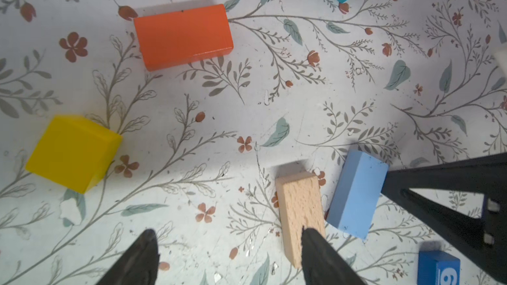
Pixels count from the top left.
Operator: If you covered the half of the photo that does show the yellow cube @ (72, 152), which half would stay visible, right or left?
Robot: Right.
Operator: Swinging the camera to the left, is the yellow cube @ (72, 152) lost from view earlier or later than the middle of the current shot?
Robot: Later.
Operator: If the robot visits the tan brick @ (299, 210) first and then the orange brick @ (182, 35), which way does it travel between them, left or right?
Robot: Left.
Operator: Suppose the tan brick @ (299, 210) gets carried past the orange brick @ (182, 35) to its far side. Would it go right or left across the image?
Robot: Left.
